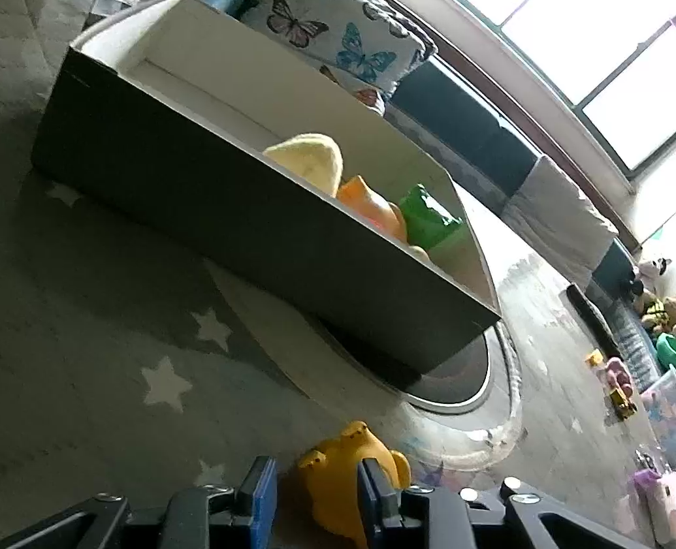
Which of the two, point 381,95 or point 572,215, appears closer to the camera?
point 381,95

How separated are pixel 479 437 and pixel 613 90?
121.39 inches

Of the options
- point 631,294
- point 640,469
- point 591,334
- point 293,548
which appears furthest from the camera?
point 631,294

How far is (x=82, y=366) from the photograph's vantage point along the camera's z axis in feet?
0.551

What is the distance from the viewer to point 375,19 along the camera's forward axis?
151.5 cm

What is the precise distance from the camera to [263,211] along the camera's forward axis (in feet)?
0.755

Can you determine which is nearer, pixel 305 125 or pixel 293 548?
pixel 293 548

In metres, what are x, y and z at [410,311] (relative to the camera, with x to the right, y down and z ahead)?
(0.041, 0.020, 0.275)

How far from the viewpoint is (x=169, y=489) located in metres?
0.158

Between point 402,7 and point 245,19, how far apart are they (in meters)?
1.022

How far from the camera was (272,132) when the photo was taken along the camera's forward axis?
0.396 metres

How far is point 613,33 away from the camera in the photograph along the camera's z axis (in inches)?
92.57

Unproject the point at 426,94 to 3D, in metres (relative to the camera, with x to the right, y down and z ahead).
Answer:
(0.356, -0.738, 1.861)

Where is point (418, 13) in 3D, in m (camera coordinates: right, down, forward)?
(0.427, -1.385, 2.270)

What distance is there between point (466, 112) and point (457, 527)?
2.028 meters

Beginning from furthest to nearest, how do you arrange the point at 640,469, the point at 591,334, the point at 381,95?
1. the point at 381,95
2. the point at 591,334
3. the point at 640,469

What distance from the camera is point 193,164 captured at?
0.699 feet

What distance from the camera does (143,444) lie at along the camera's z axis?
16.3 cm

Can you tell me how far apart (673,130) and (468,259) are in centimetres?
334.1

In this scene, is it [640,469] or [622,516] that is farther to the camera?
[640,469]

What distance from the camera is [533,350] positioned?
1.579 feet

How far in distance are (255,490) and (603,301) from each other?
8.594ft

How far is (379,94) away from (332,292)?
1.504 meters
